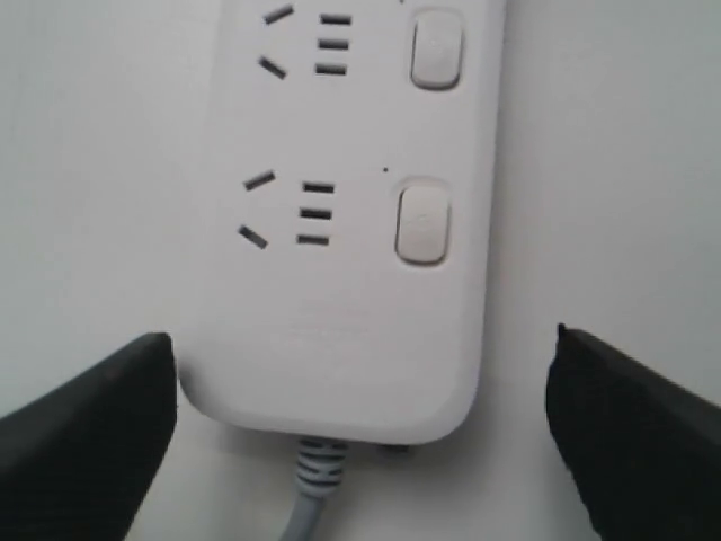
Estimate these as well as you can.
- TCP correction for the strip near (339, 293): Left 6 mm, up 17 mm
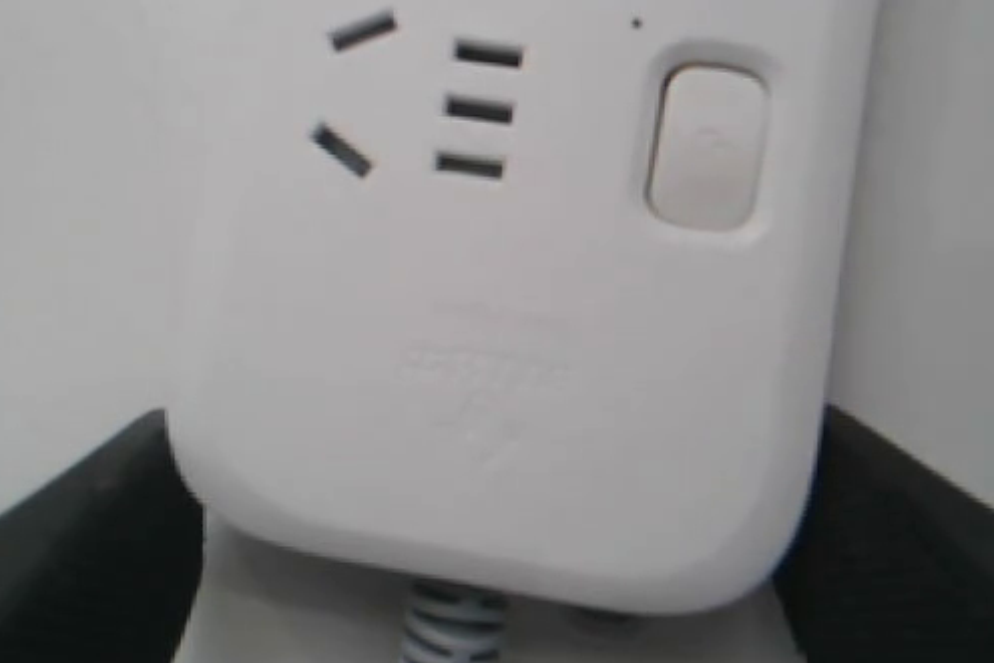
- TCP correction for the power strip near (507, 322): Right 1 mm, up 29 mm
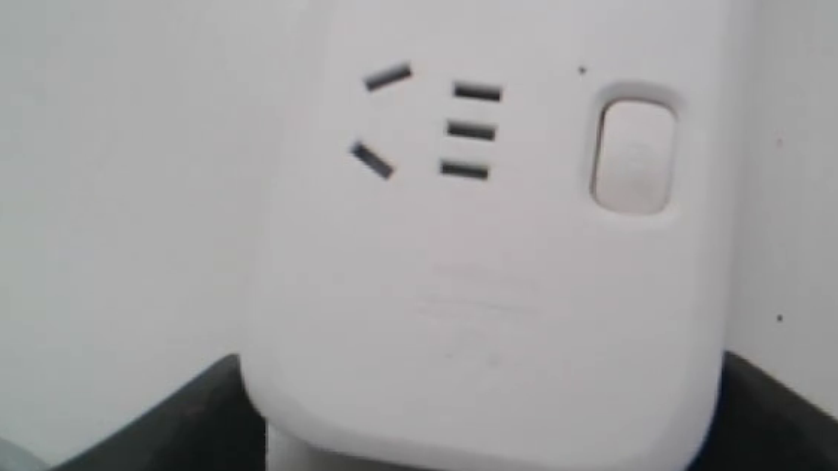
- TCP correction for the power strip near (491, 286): Right 1 mm, up 31 mm
